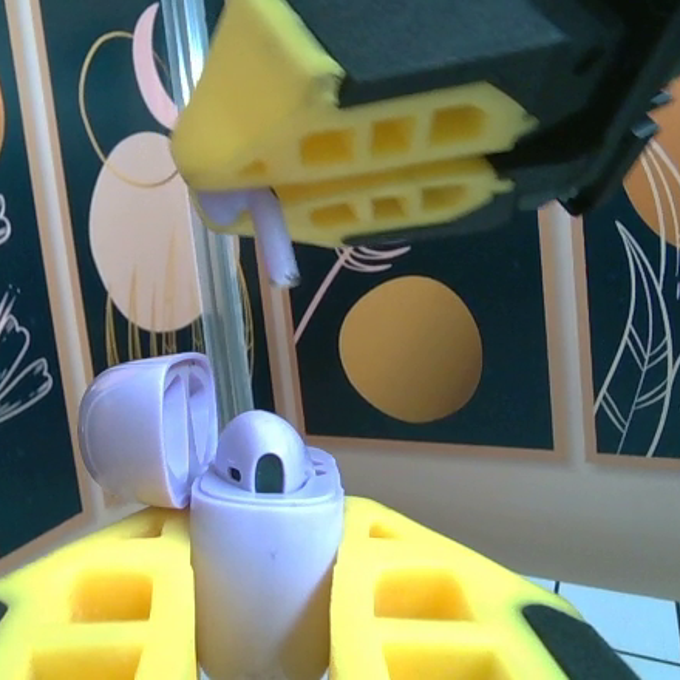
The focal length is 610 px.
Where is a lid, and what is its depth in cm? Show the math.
Position in the image: (146, 410)
Edge pixels: (148, 359), (148, 504)
Size in the image = 504 - 359 = 145 px
Actual size ≈ 2.0 cm
Distance = focal length * actual size / size in the image = 610 * 2.0 / 145 = 8.4 cm
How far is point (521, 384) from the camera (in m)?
0.679
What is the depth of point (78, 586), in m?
0.068
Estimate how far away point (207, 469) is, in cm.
8.4
